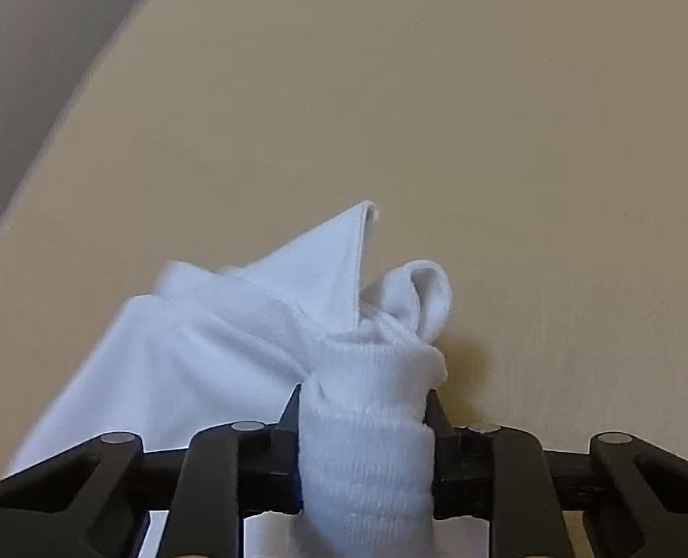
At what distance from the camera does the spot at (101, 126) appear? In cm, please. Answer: 43.0 centimetres from the camera.
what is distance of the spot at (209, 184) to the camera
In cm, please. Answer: About 30.8 centimetres.
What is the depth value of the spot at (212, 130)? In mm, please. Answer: The depth is 329 millimetres.
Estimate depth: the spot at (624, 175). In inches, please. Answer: That's 7.2 inches.
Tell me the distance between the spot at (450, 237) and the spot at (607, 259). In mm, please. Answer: They're about 58 millimetres apart.
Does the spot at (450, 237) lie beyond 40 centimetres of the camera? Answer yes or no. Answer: no
